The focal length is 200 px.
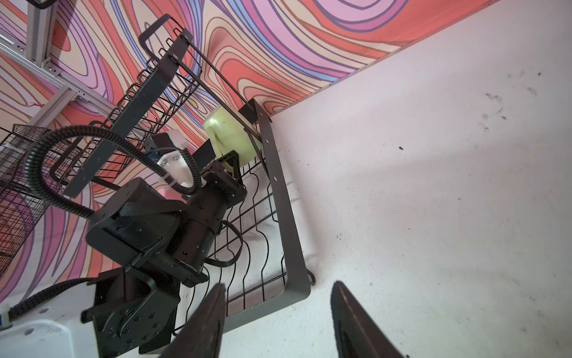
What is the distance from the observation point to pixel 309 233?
29.6 cm

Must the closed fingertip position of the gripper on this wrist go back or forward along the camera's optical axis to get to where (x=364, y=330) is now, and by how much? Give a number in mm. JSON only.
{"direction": "back", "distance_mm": 30}

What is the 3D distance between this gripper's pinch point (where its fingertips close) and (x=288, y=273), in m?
0.12

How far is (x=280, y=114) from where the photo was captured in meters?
0.50

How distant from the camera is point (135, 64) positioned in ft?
1.73

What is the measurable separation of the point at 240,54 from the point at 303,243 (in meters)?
0.40

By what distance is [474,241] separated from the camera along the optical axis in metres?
0.18

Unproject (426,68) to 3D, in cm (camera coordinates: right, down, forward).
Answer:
(22.8, -15.3, 29.8)

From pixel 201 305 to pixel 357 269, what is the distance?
20.7 centimetres

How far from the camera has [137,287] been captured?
0.22 m

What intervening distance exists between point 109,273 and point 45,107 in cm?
60.2

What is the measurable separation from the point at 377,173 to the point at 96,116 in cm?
82.5

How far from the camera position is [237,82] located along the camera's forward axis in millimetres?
509

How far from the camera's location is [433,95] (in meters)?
0.27

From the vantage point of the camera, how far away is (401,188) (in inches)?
9.59

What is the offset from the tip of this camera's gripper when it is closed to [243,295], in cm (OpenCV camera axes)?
(-4.4, 10.9, 19.7)

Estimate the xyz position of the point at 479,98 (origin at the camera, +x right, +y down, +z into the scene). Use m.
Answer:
(0.241, -0.088, 0.235)

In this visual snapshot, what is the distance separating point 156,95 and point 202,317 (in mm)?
239

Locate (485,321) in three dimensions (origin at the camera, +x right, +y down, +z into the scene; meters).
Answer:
(0.169, 0.106, 0.160)

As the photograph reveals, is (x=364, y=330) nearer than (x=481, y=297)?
Yes

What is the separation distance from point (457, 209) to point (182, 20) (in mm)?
551

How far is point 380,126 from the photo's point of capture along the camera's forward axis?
0.30 meters

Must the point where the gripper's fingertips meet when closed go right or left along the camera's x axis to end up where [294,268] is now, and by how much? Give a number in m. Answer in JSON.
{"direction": "right", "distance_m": 0.023}

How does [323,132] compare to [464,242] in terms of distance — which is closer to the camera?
[464,242]

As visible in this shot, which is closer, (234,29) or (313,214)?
(313,214)

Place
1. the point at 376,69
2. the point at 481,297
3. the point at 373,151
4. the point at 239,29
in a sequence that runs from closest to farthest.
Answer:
1. the point at 481,297
2. the point at 373,151
3. the point at 376,69
4. the point at 239,29

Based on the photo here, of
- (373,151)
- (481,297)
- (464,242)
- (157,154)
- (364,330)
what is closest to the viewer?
(364,330)
